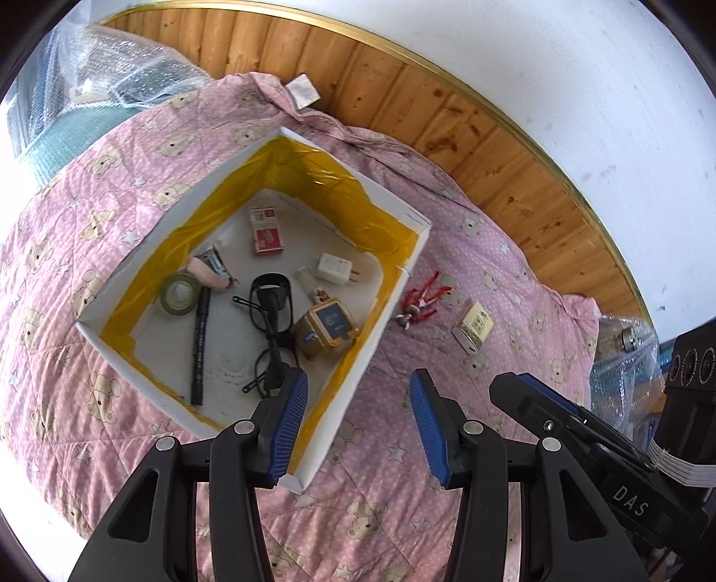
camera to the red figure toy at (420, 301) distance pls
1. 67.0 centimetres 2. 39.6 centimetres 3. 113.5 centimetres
2
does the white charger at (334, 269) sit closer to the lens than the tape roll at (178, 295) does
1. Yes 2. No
2
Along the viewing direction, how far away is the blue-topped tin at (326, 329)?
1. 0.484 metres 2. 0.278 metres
2
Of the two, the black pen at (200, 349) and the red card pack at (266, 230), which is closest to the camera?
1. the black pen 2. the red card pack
1
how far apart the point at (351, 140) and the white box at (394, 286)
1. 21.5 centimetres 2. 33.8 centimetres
2
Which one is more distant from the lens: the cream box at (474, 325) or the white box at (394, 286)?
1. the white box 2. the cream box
2
